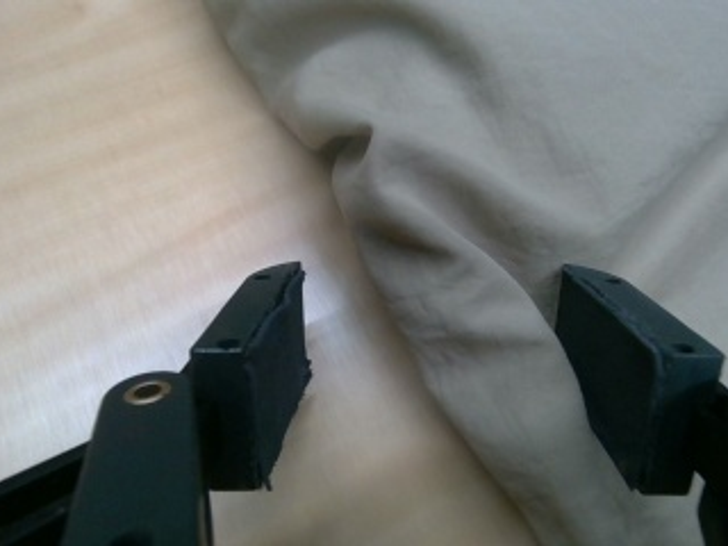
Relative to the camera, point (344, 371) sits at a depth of 4.3 inches.
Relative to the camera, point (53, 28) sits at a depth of 6.1 inches.
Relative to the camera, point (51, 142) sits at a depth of 5.3 inches.
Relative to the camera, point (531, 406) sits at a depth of 3.4 inches.
